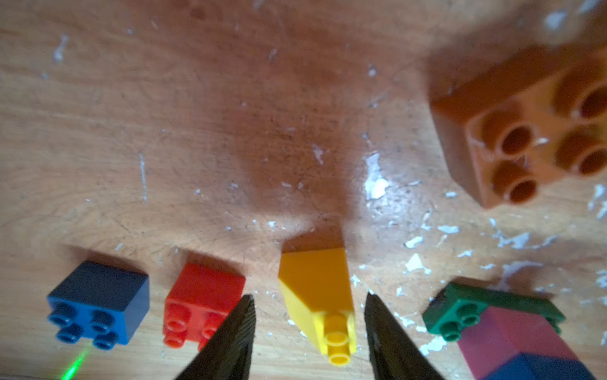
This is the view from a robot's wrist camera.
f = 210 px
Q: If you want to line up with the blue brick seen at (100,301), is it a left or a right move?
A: Going by the photo, left.
